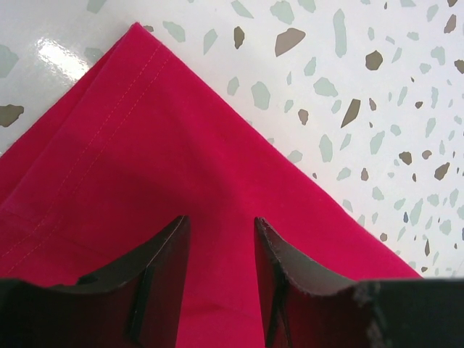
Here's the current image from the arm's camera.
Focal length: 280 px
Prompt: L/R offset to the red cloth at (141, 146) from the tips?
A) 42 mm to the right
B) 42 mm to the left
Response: B) 42 mm to the left

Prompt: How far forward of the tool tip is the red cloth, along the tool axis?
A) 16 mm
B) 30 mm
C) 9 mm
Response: B) 30 mm

